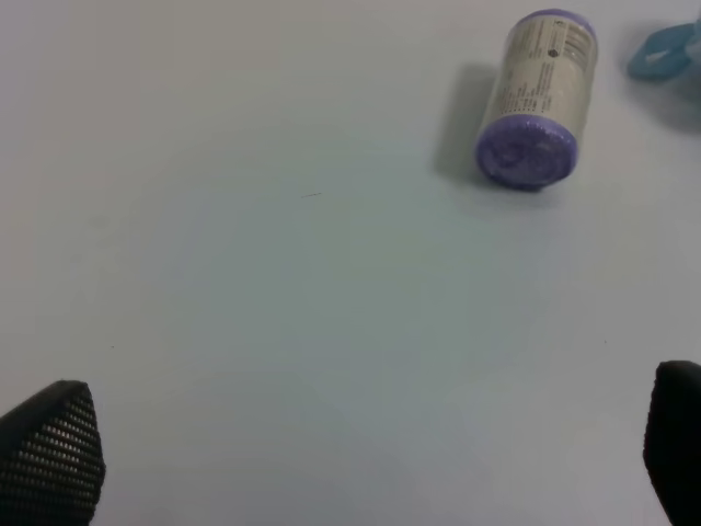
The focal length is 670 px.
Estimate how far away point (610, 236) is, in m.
0.434
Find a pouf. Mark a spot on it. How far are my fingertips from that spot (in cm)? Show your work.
Where the fingertips would meet: pixel (374, 420), depth ≈ 12.0 cm
Pouf: pixel (668, 49), depth ≈ 48.8 cm
Ahead = object depth − fingertip depth = 48.8 − 12.0 = 36.8 cm
Right of the fingertips ≈ 22.4 cm
Down from the fingertips ≈ -18.3 cm
Straight-line distance = √(ahead² + right² + down²) = √(36.8² + 22.4² + (-18.3)²) = 46.8 cm
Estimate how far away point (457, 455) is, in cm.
36.0
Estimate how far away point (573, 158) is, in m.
0.417
